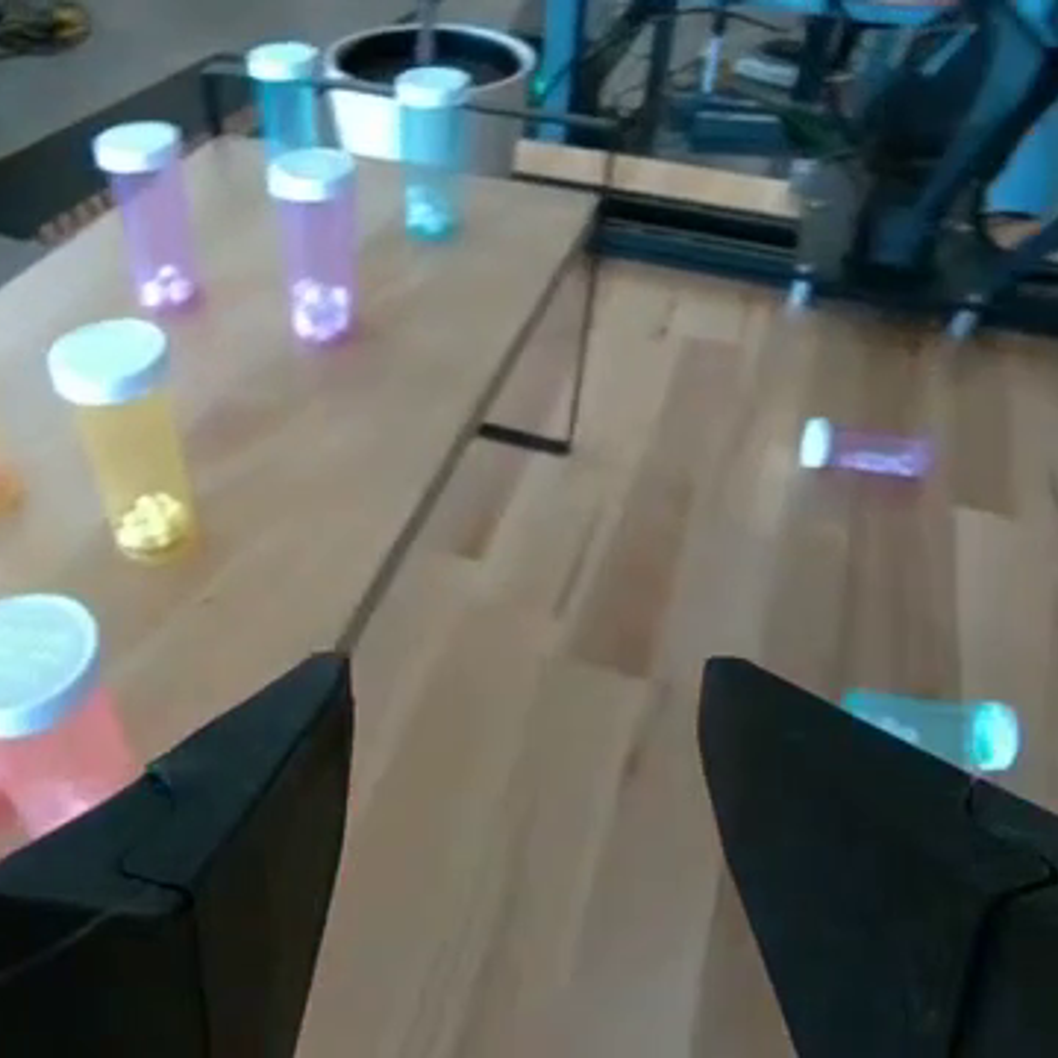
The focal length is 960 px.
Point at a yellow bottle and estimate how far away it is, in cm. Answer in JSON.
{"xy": [110, 354], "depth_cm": 22.3}
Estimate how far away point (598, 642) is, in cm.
43.3
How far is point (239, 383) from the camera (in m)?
0.318
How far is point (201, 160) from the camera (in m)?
0.449
